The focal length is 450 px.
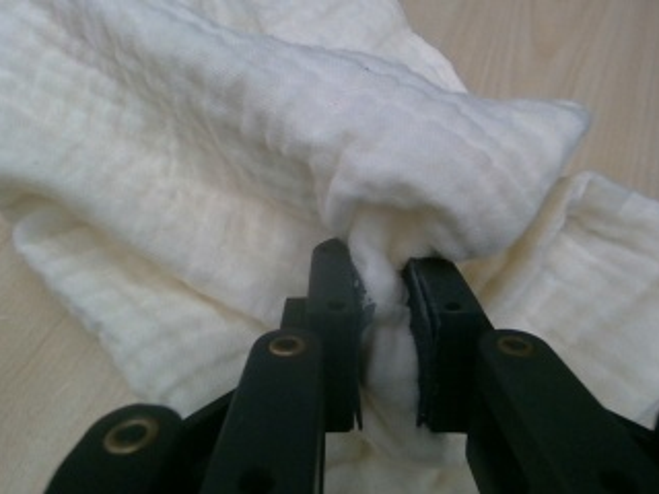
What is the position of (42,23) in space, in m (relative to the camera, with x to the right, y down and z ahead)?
(-0.070, -0.055, 0.108)

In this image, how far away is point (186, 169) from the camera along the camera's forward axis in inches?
4.05

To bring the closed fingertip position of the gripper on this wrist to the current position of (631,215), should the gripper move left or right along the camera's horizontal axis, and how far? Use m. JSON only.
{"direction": "right", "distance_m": 0.056}

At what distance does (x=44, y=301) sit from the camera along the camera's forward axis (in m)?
0.098

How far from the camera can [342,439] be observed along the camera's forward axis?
0.082m

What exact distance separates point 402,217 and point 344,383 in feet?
0.117

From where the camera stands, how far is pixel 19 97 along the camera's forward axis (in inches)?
4.03

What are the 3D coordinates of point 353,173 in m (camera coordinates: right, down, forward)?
(0.005, -0.014, 0.087)

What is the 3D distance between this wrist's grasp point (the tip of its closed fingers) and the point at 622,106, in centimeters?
12.0

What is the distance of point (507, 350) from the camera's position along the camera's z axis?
6.7 centimetres

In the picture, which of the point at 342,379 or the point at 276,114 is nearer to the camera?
the point at 342,379

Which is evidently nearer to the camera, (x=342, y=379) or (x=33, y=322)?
(x=342, y=379)

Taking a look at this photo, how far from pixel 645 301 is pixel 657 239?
0.015 meters

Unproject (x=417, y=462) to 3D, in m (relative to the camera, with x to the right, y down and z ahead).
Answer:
(0.016, 0.039, 0.080)

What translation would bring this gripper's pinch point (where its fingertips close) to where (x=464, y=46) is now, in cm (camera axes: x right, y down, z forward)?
(3.9, -8.1, 5.2)

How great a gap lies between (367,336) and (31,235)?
7.6 centimetres

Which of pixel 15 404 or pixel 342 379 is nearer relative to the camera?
pixel 342 379

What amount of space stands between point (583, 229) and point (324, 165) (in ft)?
0.195

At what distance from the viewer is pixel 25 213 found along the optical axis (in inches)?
3.89

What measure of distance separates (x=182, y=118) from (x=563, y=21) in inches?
6.37

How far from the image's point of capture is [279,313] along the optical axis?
93 mm

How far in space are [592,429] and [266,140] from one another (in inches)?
2.97

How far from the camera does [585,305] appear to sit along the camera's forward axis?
0.306 feet

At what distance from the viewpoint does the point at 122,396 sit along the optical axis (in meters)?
0.087

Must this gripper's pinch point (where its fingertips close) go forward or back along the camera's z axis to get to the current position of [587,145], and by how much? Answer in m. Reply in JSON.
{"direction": "forward", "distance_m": 0.037}
